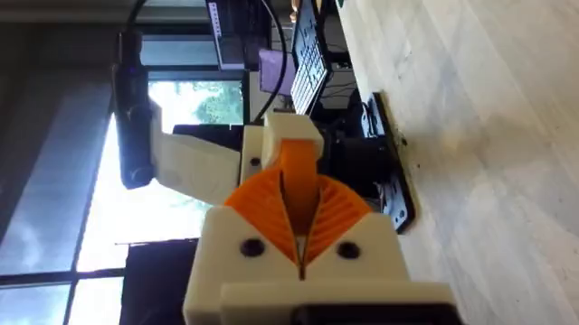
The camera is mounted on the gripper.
How far back from the lens is the point at <232, 56>? Tell me briefly.
Answer: Estimated at 2.2 metres.
If I'm looking through this camera, how far away is the point at <152, 38>? Tell me briefly.
Answer: Depth: 3.2 metres.
Identify whichever of the point at <61, 264> and the point at <78, 84> lies farther from the camera. Tell me briefly.
Answer: It's the point at <78, 84>.
What's the camera depth reading for the point at <48, 288>? Tell me briefly.
Answer: The camera is 2.0 metres from the point at <48, 288>.
